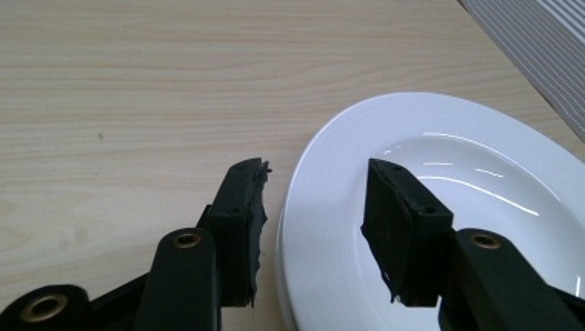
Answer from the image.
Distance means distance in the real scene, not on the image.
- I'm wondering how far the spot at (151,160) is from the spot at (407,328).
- Approx. 18.1cm
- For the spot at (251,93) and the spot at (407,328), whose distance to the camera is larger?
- The spot at (251,93)
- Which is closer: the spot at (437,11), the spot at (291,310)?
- The spot at (291,310)
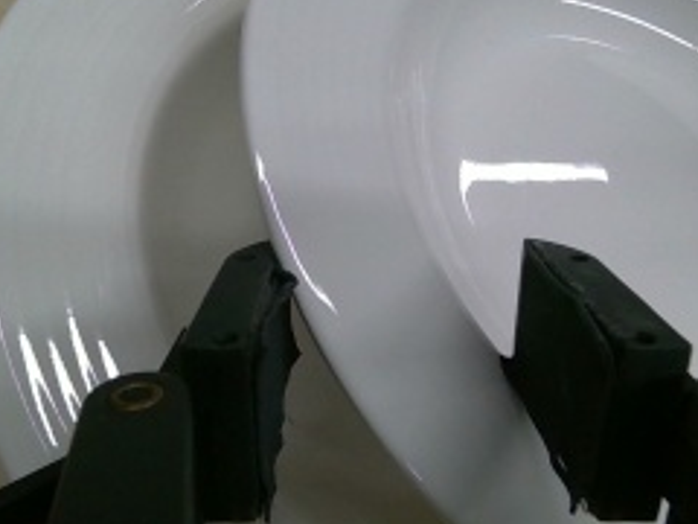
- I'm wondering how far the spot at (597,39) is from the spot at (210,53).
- Approx. 10.7cm
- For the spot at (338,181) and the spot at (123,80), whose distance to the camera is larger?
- The spot at (123,80)
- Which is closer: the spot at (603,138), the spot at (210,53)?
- The spot at (210,53)
